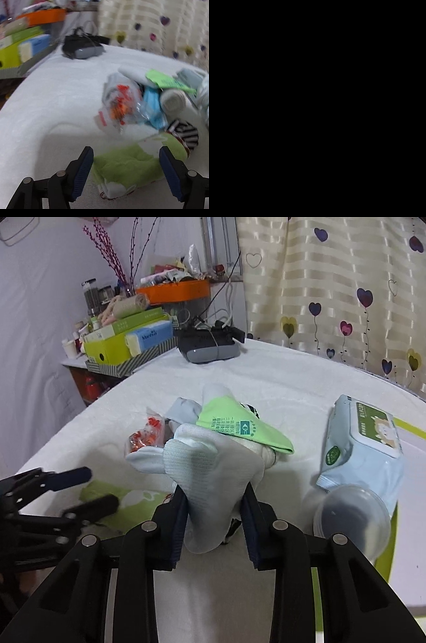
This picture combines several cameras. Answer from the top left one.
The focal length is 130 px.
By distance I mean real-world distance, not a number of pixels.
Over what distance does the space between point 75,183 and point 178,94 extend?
18.4 cm

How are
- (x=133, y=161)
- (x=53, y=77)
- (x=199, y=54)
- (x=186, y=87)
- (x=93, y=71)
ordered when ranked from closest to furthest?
(x=133, y=161), (x=186, y=87), (x=53, y=77), (x=93, y=71), (x=199, y=54)

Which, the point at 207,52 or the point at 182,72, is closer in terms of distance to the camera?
the point at 182,72

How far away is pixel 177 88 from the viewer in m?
0.180

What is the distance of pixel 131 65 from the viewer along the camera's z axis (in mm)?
382

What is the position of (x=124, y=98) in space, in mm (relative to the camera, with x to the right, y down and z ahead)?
(26, -8, 163)

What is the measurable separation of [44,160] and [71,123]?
0.233 feet

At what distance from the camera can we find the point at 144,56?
0.481 metres

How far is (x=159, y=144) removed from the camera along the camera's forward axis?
128 mm

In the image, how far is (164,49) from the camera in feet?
2.267

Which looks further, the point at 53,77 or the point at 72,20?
the point at 72,20

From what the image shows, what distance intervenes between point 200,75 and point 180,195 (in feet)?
1.006

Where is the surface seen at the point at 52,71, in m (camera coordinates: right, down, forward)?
(-0.147, -0.094, 0.323)

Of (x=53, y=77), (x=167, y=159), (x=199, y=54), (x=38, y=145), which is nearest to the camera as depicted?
(x=167, y=159)

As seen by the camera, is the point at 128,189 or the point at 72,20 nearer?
the point at 128,189

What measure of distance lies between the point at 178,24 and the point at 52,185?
0.826 metres

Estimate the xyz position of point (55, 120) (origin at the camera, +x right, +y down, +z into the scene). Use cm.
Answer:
(-7.9, 2.3, 18.9)

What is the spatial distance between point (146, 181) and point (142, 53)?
0.525m

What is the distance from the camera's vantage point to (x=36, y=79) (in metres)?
0.287

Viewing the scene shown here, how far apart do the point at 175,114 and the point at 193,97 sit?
0.123 metres

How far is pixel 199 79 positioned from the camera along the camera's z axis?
240mm

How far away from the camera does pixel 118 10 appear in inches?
20.62

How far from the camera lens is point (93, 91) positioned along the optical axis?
25.5 centimetres
